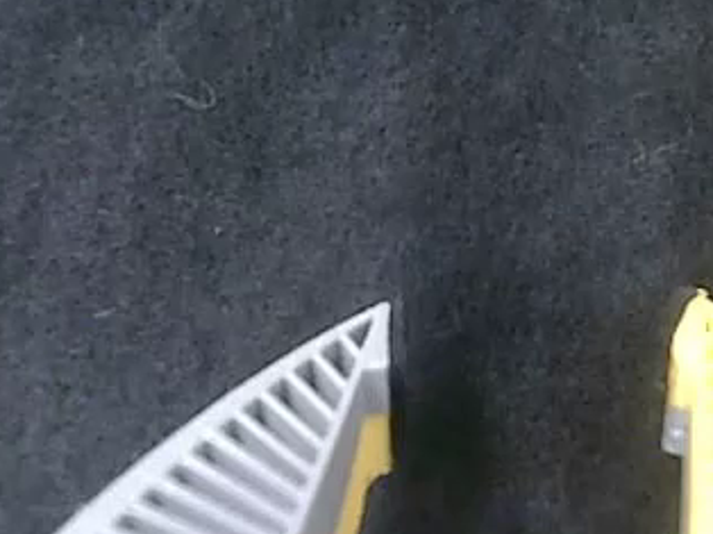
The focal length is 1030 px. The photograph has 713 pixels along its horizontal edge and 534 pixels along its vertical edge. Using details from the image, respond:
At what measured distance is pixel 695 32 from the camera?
136mm

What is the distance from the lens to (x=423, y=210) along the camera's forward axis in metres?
0.141

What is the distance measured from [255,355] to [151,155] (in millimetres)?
31

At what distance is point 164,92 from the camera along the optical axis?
0.478ft

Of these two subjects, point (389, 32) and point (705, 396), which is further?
point (389, 32)

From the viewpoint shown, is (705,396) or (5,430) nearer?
(705,396)

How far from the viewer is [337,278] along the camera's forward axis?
142 millimetres

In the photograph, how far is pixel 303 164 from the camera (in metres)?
0.143

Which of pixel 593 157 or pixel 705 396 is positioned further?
pixel 593 157

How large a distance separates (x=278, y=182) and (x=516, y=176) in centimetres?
3.3

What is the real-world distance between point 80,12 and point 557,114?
69mm

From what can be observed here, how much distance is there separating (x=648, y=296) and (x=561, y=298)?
0.012 meters

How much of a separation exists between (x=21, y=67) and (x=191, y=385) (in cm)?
5.1

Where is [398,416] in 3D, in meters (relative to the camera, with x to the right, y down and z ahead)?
(0.006, 0.019, 0.138)

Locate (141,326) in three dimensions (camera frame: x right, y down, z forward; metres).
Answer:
(-0.029, 0.008, 0.146)

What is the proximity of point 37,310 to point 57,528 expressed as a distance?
0.095 ft

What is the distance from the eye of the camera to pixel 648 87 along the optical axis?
0.137 metres

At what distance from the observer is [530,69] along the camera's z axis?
13.9 cm

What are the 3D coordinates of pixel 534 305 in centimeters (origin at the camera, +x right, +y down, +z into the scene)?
(2.4, 0.5, 13.9)

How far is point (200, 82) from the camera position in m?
0.145

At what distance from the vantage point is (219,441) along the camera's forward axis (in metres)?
0.102
